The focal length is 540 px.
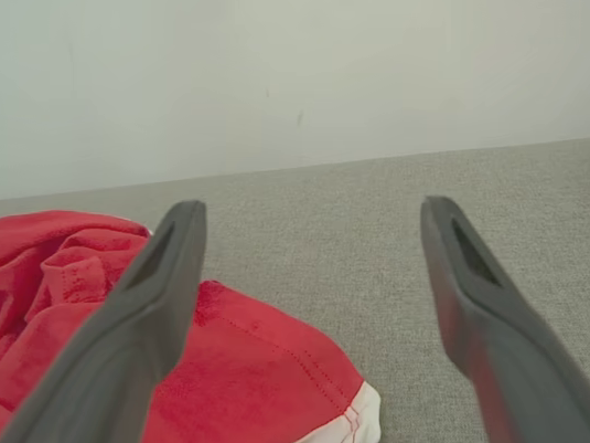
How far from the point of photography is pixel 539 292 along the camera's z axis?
0.288 meters

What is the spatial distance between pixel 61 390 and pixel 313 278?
10.71 inches

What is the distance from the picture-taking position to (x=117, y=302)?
3.38 inches

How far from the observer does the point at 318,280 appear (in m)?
0.336

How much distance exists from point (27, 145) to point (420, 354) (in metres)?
0.677

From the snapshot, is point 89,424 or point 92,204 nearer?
point 89,424

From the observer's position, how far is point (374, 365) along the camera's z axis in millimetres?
269

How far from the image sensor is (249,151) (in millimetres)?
698

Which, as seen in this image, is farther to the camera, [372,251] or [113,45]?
[113,45]

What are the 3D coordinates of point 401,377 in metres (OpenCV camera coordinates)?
(0.052, 0.075, 0.260)

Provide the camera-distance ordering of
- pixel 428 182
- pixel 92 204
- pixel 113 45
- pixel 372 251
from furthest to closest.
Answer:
pixel 113 45 → pixel 92 204 → pixel 428 182 → pixel 372 251

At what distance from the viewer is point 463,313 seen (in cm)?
8.4

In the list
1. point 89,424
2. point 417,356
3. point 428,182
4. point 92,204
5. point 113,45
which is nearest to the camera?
point 89,424

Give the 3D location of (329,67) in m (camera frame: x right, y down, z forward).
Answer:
(0.040, -0.182, 0.629)

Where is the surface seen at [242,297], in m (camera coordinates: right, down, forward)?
(-0.026, 0.037, 0.270)

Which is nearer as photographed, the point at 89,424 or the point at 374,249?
the point at 89,424

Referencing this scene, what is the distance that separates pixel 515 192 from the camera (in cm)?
38.5

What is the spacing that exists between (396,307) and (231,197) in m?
0.220

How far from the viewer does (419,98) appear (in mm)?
622

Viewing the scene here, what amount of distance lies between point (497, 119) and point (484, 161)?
0.196 metres

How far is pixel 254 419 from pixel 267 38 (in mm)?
496

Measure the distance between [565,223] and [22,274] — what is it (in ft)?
1.055

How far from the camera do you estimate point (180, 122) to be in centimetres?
69.9
